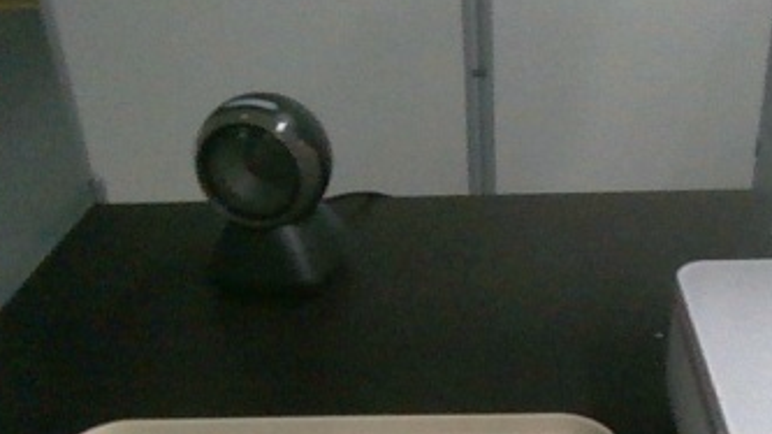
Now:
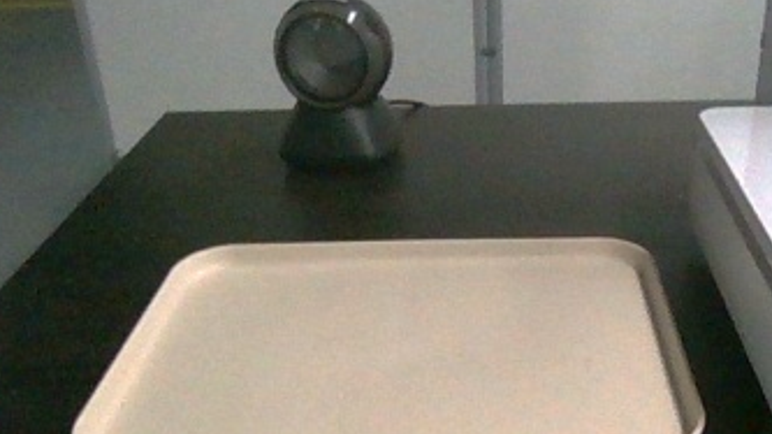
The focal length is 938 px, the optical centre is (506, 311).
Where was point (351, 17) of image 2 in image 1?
[279, 127]
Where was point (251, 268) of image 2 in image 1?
out of view
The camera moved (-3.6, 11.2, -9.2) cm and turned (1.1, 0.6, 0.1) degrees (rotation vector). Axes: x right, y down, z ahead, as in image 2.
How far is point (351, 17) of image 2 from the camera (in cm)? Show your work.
Match in image 1: (279, 127)
Lens distortion: small
Corrected for the turn = (279, 127) rotated by (-1.1, -0.6, -0.1) degrees = (269, 146)
Shift in y = 146 - 17 = 129 px
Pixels from centre = 146 - 311 = -165 px
Depth = (focal length * move down - pixels from centre * move ahead) / shift = (938 * 11.2 - (-165) * (-9.2)) / 129 = (10505.6 - 1518) / 129 = 8987.6 / 129 = 69.7 cm
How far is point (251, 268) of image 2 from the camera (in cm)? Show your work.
Match in image 1: out of view, so can't triangulate
Estimated depth: about 59.9 cm
